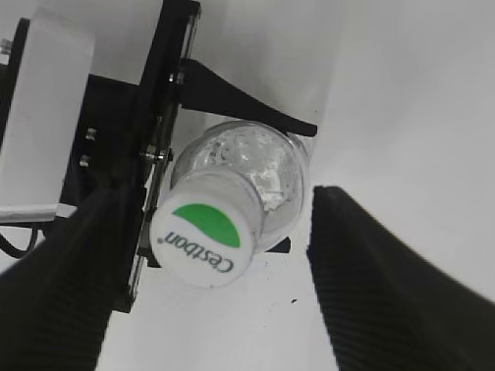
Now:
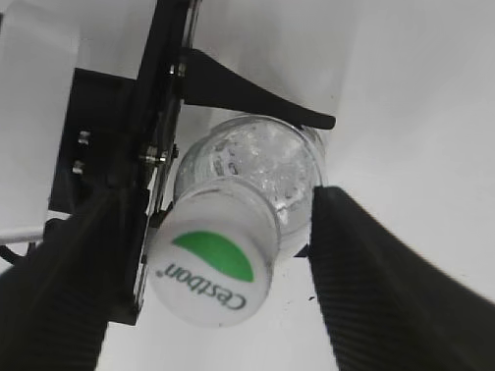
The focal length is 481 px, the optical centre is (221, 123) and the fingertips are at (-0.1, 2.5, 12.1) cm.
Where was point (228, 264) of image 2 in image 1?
[219, 232]
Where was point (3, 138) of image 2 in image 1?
[27, 126]
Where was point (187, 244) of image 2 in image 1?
[185, 215]
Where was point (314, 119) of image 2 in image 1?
[299, 126]
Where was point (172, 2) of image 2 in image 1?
[173, 18]
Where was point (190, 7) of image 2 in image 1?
[189, 23]
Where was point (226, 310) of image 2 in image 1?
[216, 272]
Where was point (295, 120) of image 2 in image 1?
[281, 127]
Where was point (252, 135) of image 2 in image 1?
[243, 139]
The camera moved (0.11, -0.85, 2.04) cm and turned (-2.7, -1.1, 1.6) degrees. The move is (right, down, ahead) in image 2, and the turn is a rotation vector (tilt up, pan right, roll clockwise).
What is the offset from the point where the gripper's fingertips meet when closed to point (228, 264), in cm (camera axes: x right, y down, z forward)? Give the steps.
Same point in image 1: (219, 232)
Lens distortion: small
With the camera's turn undone = (219, 232) rotated by (2.7, 1.1, -1.6) degrees = (231, 208)
Disparity in y = 208 - 264 = -56 px
Pixels from centre = 208 - 123 = 85 px
Depth = (focal length × move down - pixels from centre × move ahead) / disparity = (481 × (-0.85) - 85 × 2.04) / (-56) = (-408.85 - 173.4) / (-56) = -582.25 / (-56) = 10.4 cm
Right of the camera = (x - centre x) × depth / focal length = (228 - 221) × 10.4 / 481 = 0.2 cm
Down from the camera = (y - centre y) × depth / focal length = (264 - 123) × 10.4 / 481 = 3.0 cm
From the fingertips = (right, down, depth) - fingertips = (0.2, 3.0, 10.4) - (-0.1, 2.5, 12.1) = (0.3, 0.5, -1.7) cm
Is that point where the fingertips would close? yes
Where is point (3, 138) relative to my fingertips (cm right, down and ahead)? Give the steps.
Same point in image 1: (27, 126)
Lens distortion: small
With the camera's turn undone = (27, 126) rotated by (2.7, 1.1, -1.6) degrees = (37, 109)
Disparity in x = 37 - 3 = 34 px
Pixels from centre = 37 - 221 = -184 px
Depth = (focal length × move right - pixels from centre × move ahead) / disparity = (481 × 0.11 - (-184) × 2.04) / 34 = (52.91 - (-375.36)) / 34 = 428.27 / 34 = 12.6 cm
Right of the camera = (x - centre x) × depth / focal length = (3 - 221) × 12.6 / 481 = -5.7 cm
Down from the camera = (y - centre y) × depth / focal length = (138 - 123) × 12.6 / 481 = 0.4 cm
From the fingertips = (right, down, depth) - fingertips = (-5.7, 0.4, 12.6) - (-0.1, 2.5, 12.1) = (-5.6, -2.1, 0.5) cm
Is that point where the fingertips would close? no
